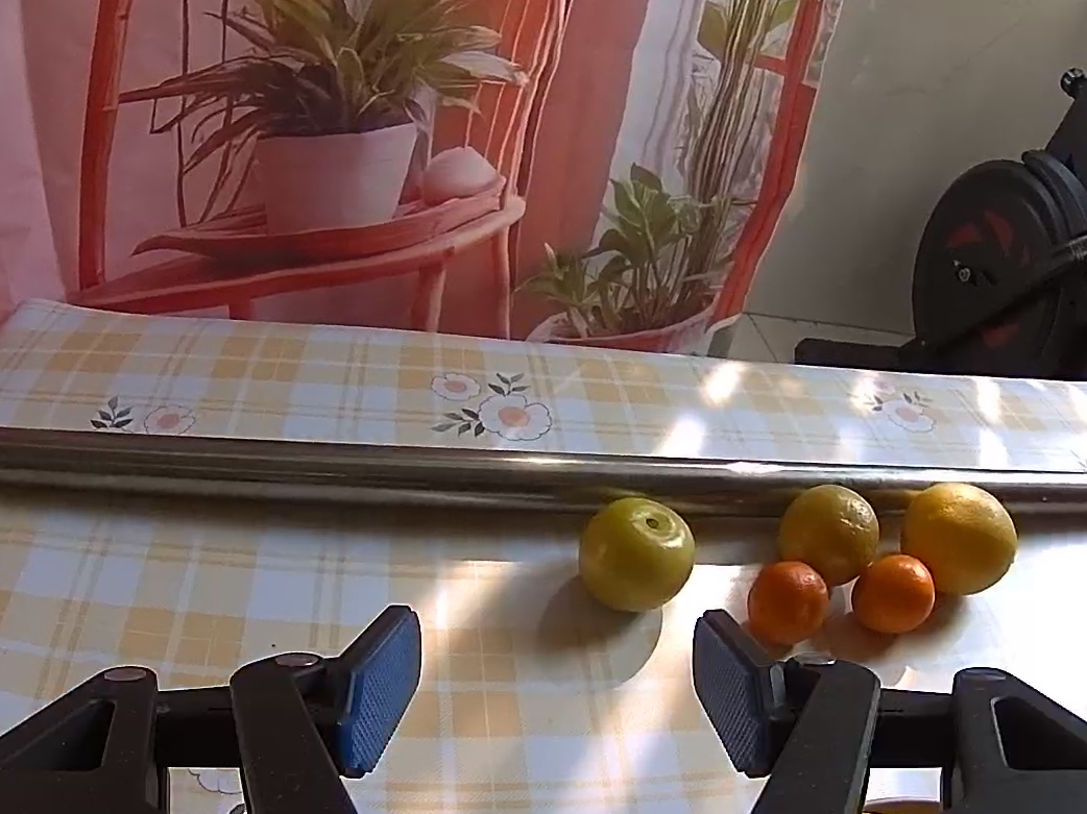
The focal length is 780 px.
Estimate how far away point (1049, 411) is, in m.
0.54
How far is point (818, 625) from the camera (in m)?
0.31
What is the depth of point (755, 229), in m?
1.05
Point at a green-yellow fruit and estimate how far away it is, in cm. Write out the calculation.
Location: (636, 555)
Endpoints: (609, 608), (661, 504)
Size in the image = √((661 − 609)² + (608 − 504)²) = 116 px
Actual size ≈ 4.6 cm
Depth = focal length × actual size / size in the image = 780 × 4.6 / 116 = 30.9 cm
